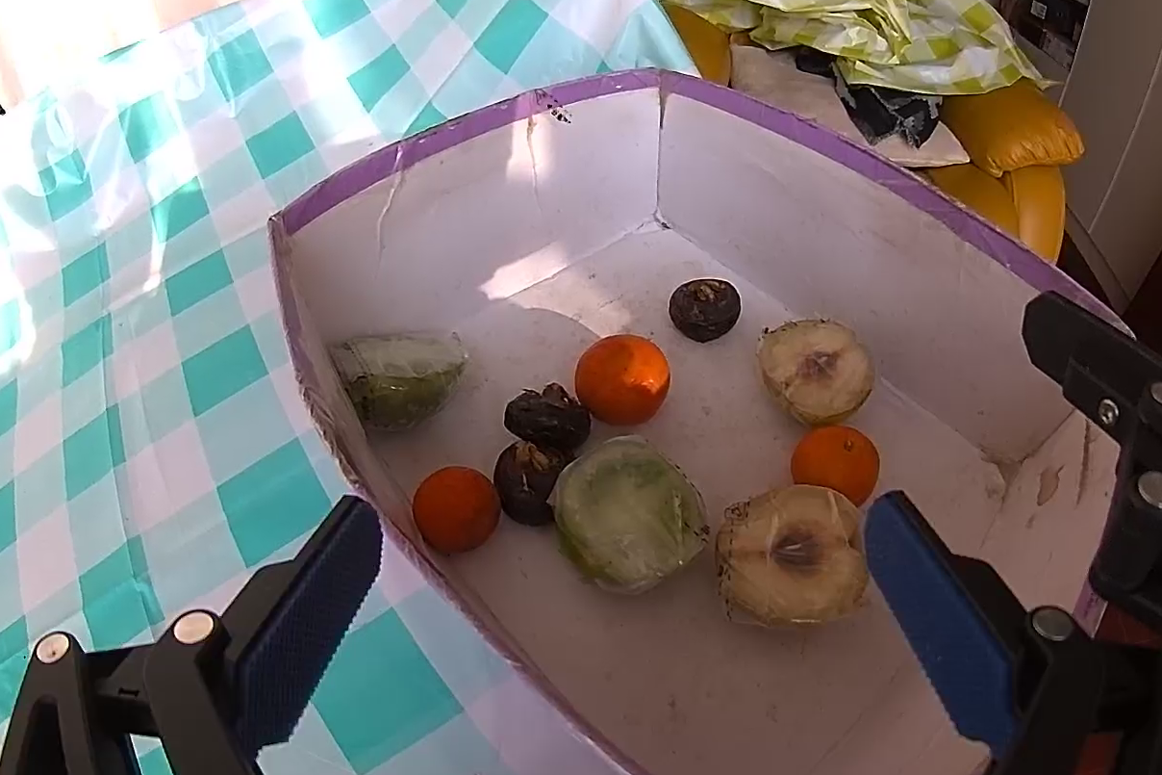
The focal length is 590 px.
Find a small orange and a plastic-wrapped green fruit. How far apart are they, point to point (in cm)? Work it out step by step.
Small orange: pixel (624, 374), depth ≈ 27.0 cm
Plastic-wrapped green fruit: pixel (629, 521), depth ≈ 22.2 cm
Difference in the image plane ≈ 5.4 cm
Depth difference = 27.0 - 22.2 = 4.8 cm
Distance = sqrt(difference in the image plane^2 + depth difference^2) = sqrt(5.4^2 + 4.8^2) = 7.2 cm
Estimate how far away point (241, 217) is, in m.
0.414
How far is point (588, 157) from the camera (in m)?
0.341
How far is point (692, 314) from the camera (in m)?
0.322
